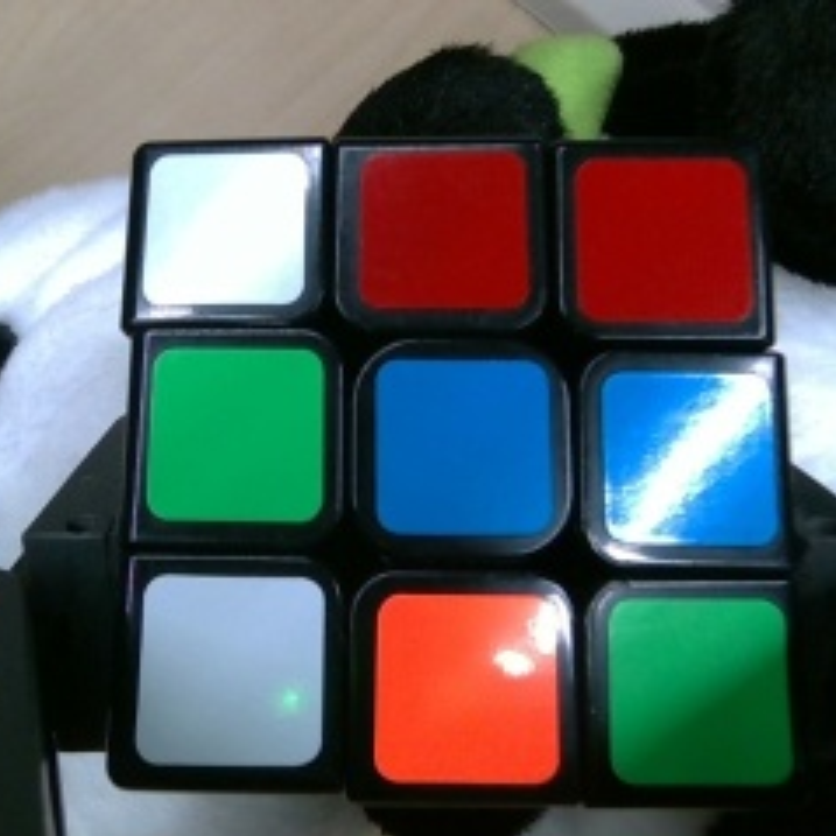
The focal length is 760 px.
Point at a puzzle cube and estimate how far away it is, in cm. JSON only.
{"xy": [452, 466], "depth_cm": 6.8}
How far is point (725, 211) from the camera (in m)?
0.07
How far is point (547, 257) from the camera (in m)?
0.07
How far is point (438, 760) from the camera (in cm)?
6.4
